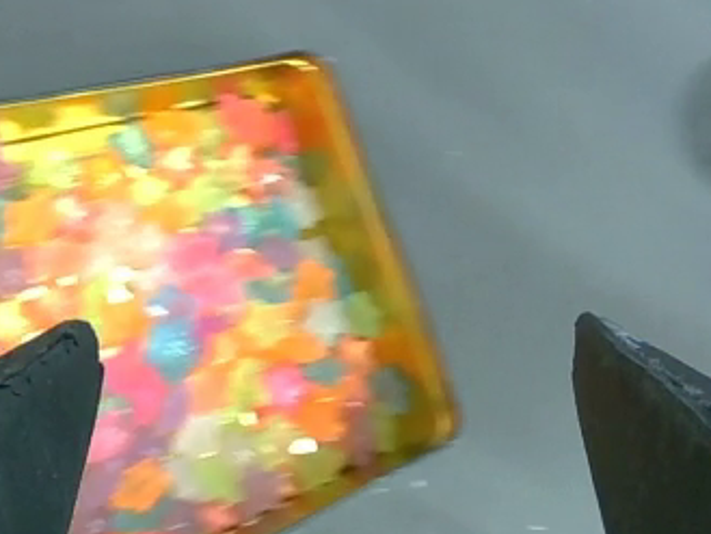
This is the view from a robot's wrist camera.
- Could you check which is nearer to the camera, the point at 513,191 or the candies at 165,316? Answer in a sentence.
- The nearer one is the candies at 165,316.
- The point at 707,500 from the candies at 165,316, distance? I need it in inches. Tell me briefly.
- Roughly 10.1 inches.
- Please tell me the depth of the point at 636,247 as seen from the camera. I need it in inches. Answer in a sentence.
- It's about 19.9 inches away.
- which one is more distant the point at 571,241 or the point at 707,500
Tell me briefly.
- the point at 571,241
